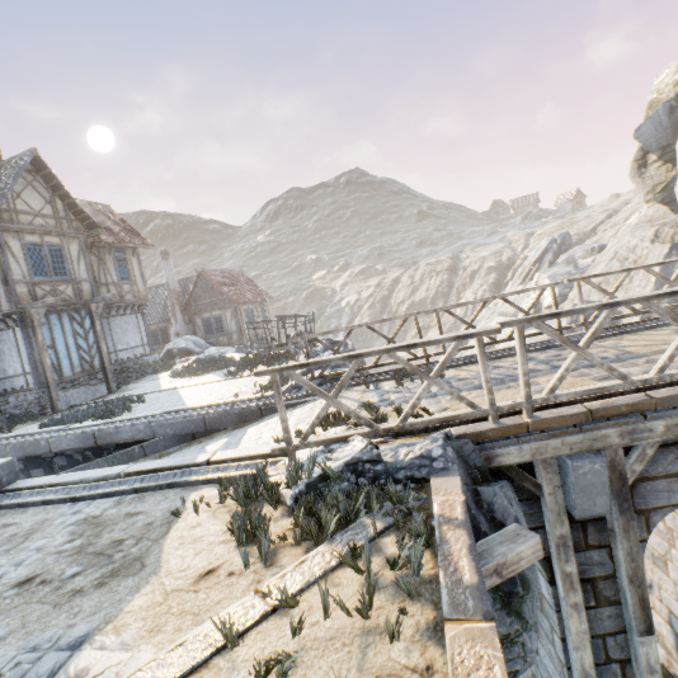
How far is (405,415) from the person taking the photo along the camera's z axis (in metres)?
5.05

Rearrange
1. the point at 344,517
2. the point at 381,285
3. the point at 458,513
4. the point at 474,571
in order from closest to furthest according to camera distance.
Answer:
the point at 474,571
the point at 458,513
the point at 344,517
the point at 381,285

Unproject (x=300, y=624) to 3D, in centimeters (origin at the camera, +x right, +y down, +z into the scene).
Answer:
(-26, 183, 268)

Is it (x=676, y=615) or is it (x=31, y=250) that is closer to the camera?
(x=676, y=615)

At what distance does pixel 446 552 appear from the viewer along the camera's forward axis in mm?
3126

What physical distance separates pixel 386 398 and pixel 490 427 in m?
2.56

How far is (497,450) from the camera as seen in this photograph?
4.99m

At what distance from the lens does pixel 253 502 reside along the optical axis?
463 centimetres

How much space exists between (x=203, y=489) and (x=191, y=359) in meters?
14.8

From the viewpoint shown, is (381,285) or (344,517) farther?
(381,285)

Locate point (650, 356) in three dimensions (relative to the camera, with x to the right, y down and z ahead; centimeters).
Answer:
(490, 26, 678)

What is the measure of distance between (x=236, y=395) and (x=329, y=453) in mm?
5885

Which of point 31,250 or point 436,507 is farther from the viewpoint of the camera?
point 31,250

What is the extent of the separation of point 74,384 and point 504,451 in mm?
16508

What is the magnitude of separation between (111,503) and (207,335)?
25.7 metres

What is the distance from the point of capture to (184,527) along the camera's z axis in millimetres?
4348

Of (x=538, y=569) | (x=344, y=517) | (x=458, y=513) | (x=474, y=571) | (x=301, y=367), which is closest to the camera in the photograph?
(x=474, y=571)

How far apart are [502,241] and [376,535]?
73.5 m

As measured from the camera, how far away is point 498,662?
2229 mm

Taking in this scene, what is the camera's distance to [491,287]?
5216cm

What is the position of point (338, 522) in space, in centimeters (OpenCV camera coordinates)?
(-2, 161, 365)

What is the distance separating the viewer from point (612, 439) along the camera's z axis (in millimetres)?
4980

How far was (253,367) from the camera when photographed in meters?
14.6
